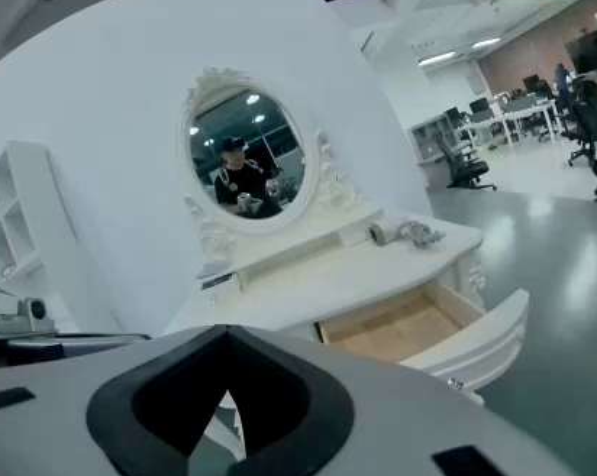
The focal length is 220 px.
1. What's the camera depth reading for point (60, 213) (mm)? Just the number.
707
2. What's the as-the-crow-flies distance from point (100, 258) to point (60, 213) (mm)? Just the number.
357
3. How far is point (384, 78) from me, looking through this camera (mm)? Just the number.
3196
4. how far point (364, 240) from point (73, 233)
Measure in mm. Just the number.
1418
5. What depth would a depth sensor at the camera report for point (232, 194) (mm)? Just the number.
847
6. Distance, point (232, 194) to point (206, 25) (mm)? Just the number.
803
